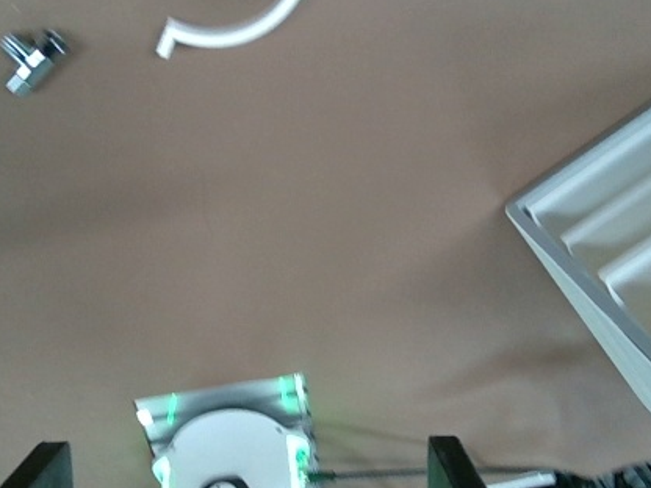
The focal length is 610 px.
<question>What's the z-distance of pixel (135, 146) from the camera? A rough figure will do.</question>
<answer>The camera is 53 cm from pixel (135, 146).</answer>
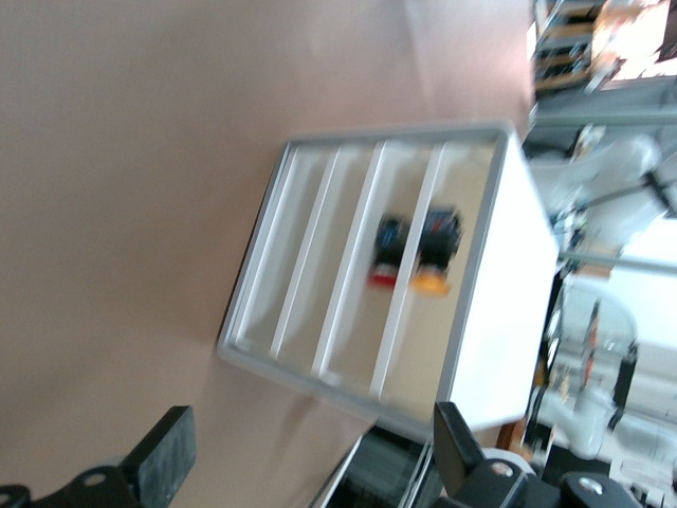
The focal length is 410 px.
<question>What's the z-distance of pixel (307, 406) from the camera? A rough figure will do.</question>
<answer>The camera is 67 cm from pixel (307, 406).</answer>
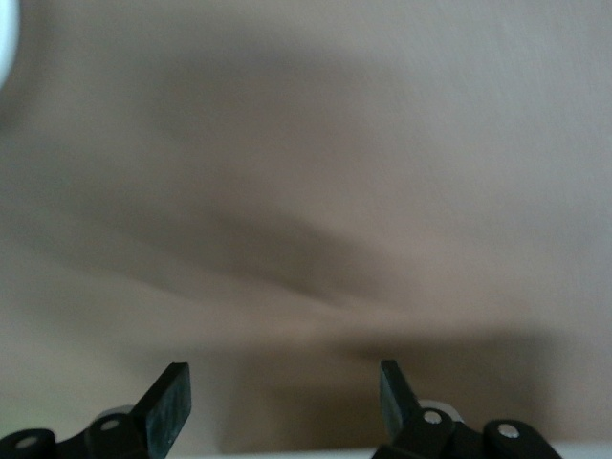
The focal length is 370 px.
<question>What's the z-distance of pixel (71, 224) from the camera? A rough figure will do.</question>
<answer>The camera is 21 cm from pixel (71, 224).</answer>
